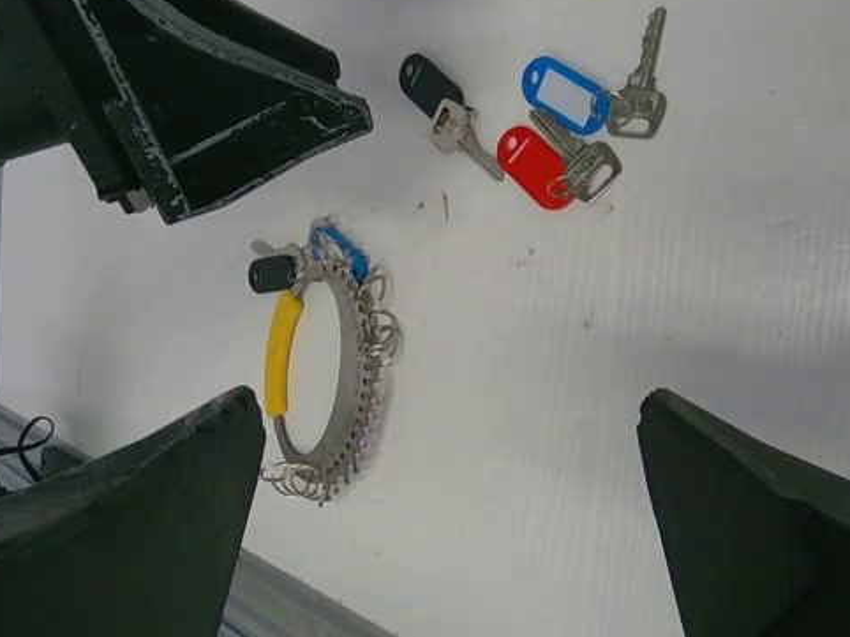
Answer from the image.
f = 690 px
Q1. I need the blue tag at x=323, y=228 at the red tag at x=528, y=157. Do I move it left or right in the picture?
A1. right

Q2. With the black-tagged key at x=425, y=83 as the goal, is the required motion of the blue-tagged key at x=554, y=87 to the left or to the right in the image?
A2. left

Q3. Judging by the image, which way, down or up, should the blue tag at x=323, y=228 go to reach the black-tagged key at x=425, y=83?
A3. up

Q4. Is a finger opening of 3.4 centimetres wide enough for the red tag at x=528, y=157?
A4. yes

Q5. Looking at the gripper camera image, is the blue-tagged key at x=554, y=87 narrower than 0.8 centimetres?
A5. no

